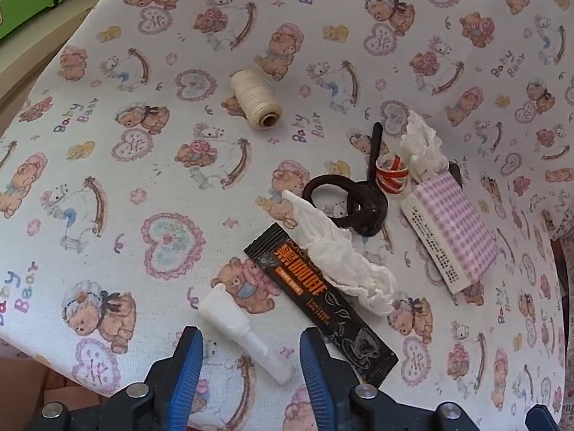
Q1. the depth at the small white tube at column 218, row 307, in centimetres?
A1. 12.5 cm

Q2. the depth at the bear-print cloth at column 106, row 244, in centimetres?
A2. 13.6 cm

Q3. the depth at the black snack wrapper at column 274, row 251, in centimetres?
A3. 14.5 cm

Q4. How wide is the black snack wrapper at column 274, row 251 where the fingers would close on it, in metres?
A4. 0.020 m

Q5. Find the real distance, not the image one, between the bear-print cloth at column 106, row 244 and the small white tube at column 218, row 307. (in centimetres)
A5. 6.6 cm

